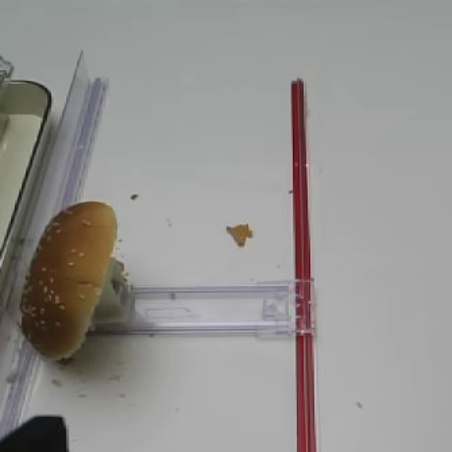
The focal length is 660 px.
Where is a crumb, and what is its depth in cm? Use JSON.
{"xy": [242, 232], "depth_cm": 44.5}
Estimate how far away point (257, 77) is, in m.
0.548
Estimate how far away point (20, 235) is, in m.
0.446
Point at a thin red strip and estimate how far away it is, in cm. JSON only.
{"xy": [306, 440], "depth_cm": 35.5}
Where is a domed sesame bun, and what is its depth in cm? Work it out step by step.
Position in the image: (64, 282)
Edge pixels: (40, 351), (93, 203)
Span in pixels = sqrt((93 - 40)^2 + (351 - 203)^2) = 157 px
Actual span: about 8.4 cm
Depth = focal length * actual span / span in pixels = 660 * 8.4 / 157 = 35.3 cm
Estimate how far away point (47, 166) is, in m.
0.483
